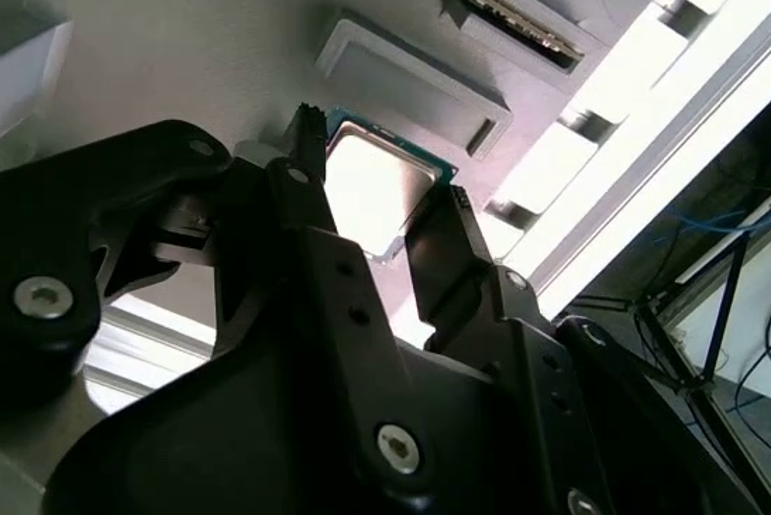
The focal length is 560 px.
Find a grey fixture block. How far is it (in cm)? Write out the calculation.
Location: (395, 83)
Opposite edges: (325, 47), (497, 140)
Size in pixels = √((497 - 325)² + (140 - 47)²) = 196 px
Actual size ≈ 5.7 cm
Depth = focal length · actual size / size in pixels = 560 · 5.7 / 196 = 16.3 cm
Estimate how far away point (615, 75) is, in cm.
17.3
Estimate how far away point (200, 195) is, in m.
0.106
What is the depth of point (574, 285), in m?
0.217
